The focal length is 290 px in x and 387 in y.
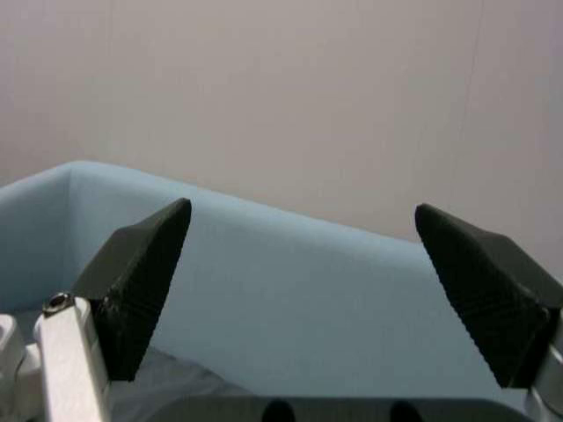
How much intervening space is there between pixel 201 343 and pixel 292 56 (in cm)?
67.2

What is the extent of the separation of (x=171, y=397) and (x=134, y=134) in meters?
0.701

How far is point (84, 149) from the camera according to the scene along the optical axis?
108.8 cm

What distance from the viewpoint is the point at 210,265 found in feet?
2.614

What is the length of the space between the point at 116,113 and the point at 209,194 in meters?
0.501

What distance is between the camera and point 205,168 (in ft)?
3.054

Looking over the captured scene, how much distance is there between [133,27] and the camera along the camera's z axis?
96.3 centimetres

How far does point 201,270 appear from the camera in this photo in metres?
0.808

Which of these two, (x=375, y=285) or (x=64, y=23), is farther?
(x=64, y=23)

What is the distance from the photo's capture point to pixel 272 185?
0.867 meters

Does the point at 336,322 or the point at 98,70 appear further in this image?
the point at 98,70

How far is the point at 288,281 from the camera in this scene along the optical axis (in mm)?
731

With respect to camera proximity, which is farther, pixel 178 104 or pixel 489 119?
pixel 178 104

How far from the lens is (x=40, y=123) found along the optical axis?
1.143 m

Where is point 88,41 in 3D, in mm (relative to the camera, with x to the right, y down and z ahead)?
(-698, -466, 1027)

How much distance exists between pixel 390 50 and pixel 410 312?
19.44 inches

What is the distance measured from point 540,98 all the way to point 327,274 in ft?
1.874

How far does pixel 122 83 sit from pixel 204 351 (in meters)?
0.751

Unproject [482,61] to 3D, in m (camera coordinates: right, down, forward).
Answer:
(0.484, -0.270, 0.672)

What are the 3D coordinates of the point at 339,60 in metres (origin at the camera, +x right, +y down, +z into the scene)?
(0.164, -0.310, 0.773)

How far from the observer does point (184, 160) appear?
3.126ft
